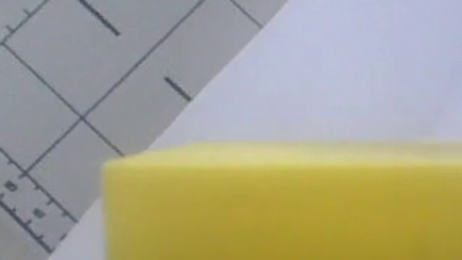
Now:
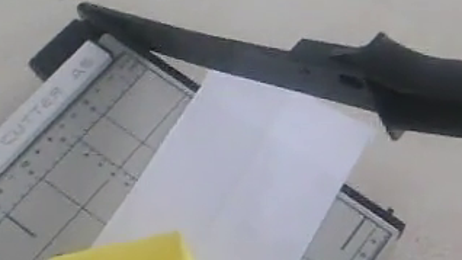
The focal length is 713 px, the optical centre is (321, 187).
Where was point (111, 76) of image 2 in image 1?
out of view
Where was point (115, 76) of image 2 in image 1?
out of view
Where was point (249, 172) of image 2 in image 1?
out of view
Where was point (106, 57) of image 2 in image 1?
out of view
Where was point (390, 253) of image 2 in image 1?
out of view
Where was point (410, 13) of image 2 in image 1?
out of view
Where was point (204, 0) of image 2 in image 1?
out of view
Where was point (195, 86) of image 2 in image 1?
out of view
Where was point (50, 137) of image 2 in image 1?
out of view
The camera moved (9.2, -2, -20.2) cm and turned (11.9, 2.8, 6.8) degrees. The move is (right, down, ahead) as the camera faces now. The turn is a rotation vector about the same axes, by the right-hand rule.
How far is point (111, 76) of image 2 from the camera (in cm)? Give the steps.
Match in image 1: out of view, so can't triangulate
Depth ≈ 42.6 cm
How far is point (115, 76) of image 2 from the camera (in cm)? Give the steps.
Match in image 1: out of view, so can't triangulate
Depth ≈ 42.6 cm
